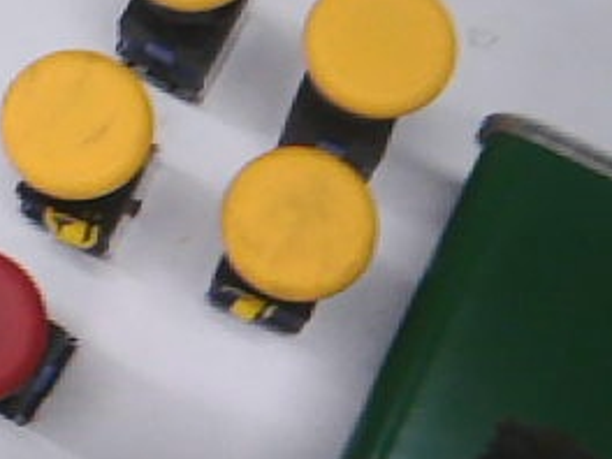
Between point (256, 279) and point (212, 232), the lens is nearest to point (256, 279).
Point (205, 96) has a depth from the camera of 0.352 metres.
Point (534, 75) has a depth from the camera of 0.371 metres.
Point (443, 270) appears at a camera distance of 0.287 metres.
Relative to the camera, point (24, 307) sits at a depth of 0.261 metres.
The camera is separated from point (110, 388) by 0.334 metres.
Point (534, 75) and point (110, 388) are 0.165 metres apart.
